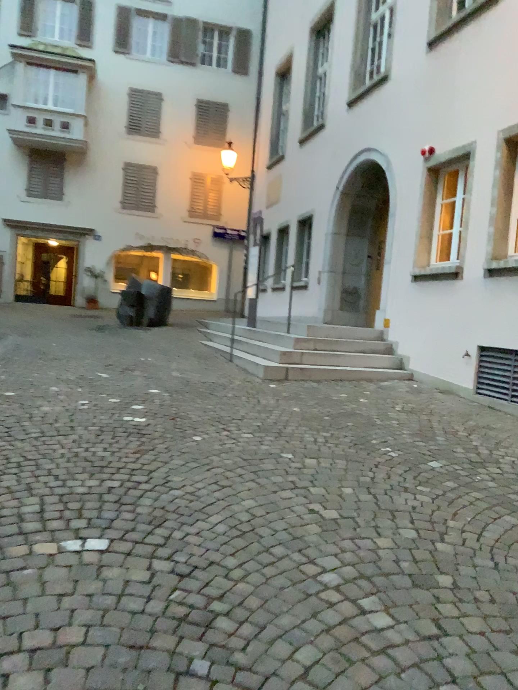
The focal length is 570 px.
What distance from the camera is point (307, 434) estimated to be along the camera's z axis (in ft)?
15.1

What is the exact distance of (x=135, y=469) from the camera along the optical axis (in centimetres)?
358

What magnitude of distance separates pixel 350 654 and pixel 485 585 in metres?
0.84

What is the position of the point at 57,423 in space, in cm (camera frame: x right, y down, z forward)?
(-153, 65, 433)

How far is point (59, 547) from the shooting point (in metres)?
2.53

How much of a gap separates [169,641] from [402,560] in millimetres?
1204

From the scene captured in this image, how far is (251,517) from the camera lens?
3027 mm

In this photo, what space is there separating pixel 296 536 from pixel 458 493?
128 cm

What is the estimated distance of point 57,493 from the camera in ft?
10.2

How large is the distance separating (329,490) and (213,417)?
1.64 metres

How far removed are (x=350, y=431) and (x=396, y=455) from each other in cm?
61

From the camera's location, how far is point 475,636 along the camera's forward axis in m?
2.16

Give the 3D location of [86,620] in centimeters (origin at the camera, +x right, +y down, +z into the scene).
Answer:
(-62, 102, 205)

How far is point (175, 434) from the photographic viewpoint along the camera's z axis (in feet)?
14.3

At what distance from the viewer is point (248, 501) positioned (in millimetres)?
3234

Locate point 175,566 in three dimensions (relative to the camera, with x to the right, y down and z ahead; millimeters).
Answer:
(-360, 996, 2480)

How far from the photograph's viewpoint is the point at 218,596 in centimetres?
229
